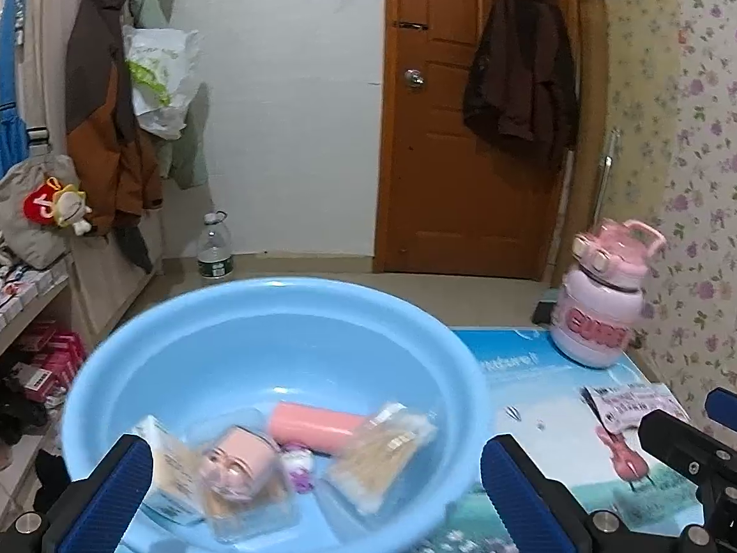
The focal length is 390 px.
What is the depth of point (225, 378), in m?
0.33
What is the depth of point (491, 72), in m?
1.15
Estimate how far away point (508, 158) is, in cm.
148.5
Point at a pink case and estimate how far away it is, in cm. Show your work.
Position in the image: (325, 431)
Endpoints: (311, 449), (319, 408)
Apparent size = sqrt((319 - 311)**2 + (449 - 408)**2) = 42 px
Actual size ~ 3.2 cm
Distance = focal length * actual size / apparent size = 390 * 3.2 / 42 = 29.7 cm
